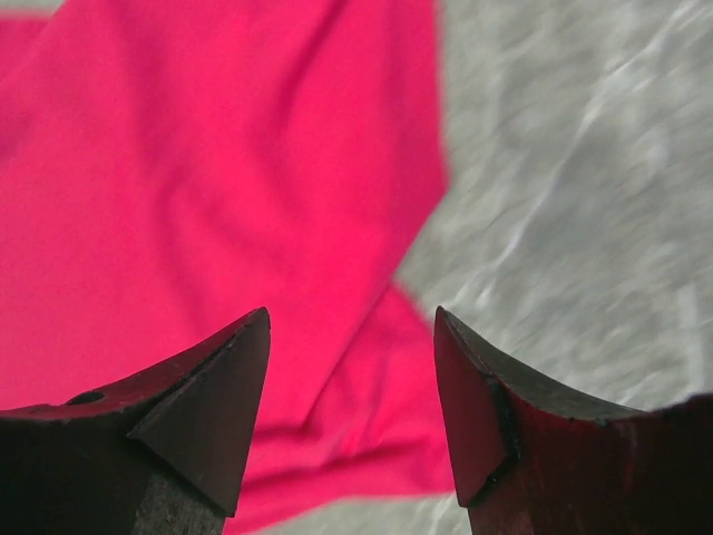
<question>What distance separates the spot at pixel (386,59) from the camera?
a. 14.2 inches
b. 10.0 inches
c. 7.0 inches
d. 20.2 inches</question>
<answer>b</answer>
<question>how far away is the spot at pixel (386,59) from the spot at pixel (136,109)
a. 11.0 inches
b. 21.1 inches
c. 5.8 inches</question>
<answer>c</answer>
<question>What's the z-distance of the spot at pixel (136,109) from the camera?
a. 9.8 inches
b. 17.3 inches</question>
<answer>a</answer>
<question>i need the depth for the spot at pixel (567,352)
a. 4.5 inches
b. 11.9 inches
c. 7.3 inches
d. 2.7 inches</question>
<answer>b</answer>
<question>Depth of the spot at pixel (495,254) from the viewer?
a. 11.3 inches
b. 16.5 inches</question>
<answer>a</answer>
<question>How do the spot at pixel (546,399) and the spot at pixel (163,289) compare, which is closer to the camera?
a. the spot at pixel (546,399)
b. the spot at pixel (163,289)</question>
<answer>a</answer>
